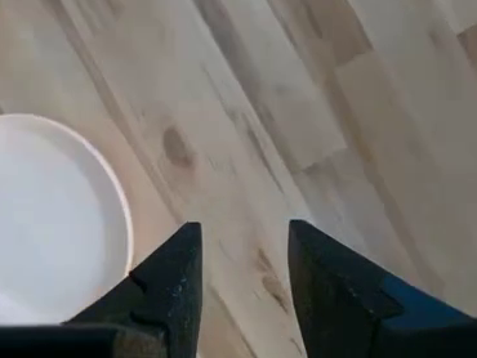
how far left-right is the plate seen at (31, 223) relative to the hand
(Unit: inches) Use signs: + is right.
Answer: -6.3
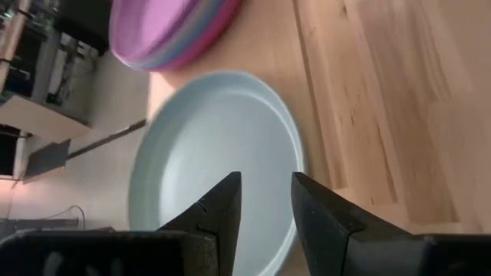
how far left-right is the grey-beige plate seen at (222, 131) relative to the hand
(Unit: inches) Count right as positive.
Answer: -1.2
